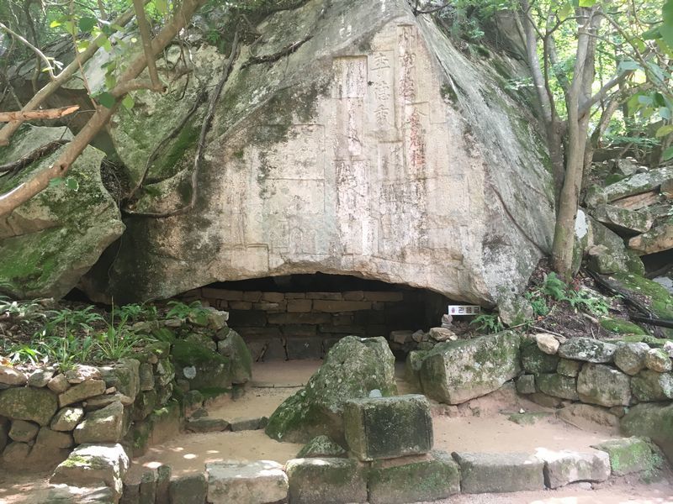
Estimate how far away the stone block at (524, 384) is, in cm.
639.1
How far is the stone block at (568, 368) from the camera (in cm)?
612.1
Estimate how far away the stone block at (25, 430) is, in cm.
427.3
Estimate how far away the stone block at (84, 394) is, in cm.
434.0
